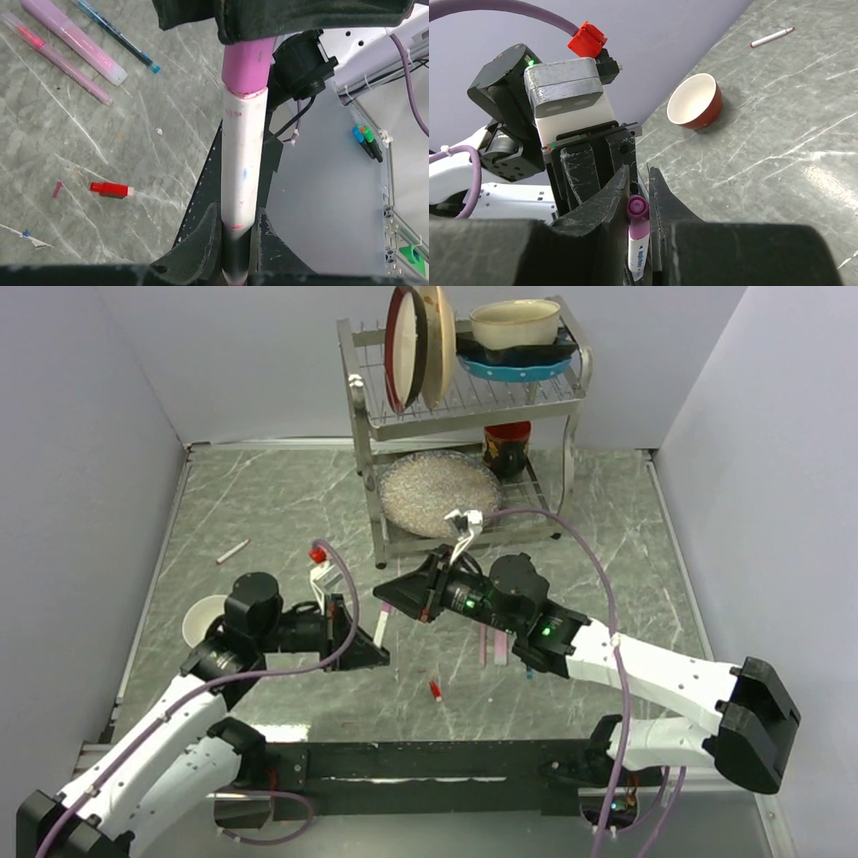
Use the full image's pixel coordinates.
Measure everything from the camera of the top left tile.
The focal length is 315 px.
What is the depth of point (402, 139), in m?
1.04
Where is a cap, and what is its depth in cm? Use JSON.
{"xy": [248, 63], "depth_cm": 7.4}
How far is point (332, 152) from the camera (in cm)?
69.1
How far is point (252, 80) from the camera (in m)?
0.08
